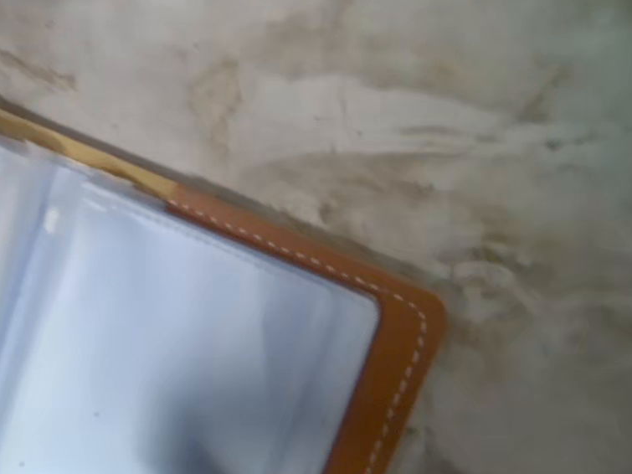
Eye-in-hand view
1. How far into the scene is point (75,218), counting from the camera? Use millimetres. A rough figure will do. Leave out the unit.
112
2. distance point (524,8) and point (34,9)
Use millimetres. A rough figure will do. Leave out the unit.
97
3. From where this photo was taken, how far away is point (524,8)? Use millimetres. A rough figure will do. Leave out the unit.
111
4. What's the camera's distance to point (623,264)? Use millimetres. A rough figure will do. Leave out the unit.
116
